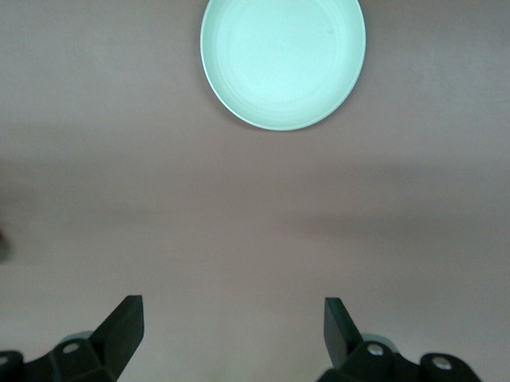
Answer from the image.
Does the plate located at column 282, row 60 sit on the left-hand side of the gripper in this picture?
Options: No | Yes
No
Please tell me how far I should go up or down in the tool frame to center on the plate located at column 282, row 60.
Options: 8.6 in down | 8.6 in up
8.6 in up
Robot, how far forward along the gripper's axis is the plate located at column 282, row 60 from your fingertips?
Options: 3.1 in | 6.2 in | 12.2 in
12.2 in
